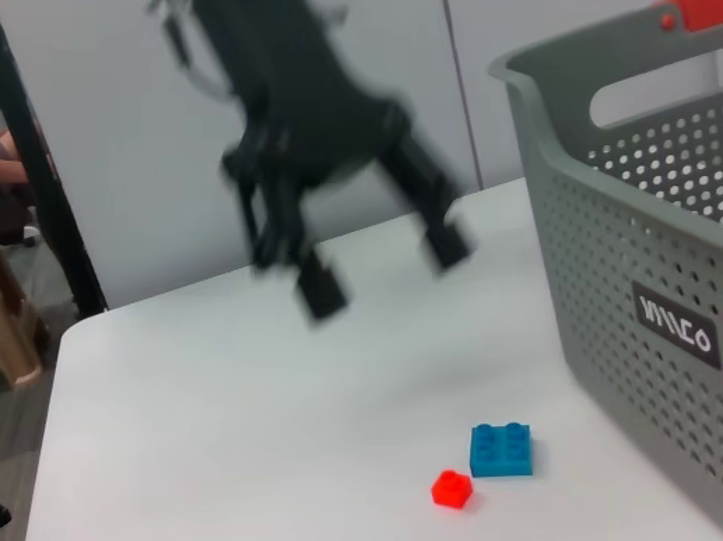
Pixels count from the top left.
<question>how wide the blue block is in mm?</question>
<answer>About 31 millimeters</answer>
<question>For this image, determine the depth of the blue block. I need it in mm.</question>
<answer>About 455 millimeters</answer>
